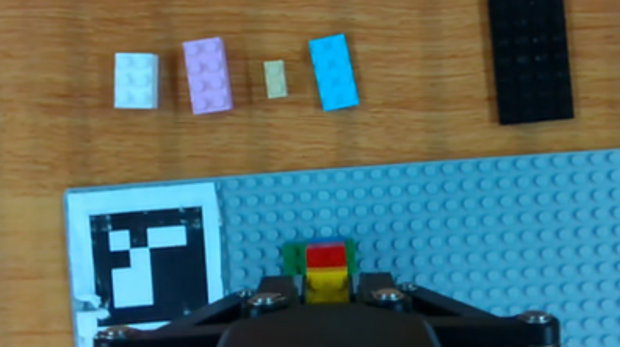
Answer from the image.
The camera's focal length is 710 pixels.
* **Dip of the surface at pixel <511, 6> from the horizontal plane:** 2°
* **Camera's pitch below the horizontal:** 83°
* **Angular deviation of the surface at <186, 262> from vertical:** 89°
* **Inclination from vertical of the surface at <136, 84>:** 88°
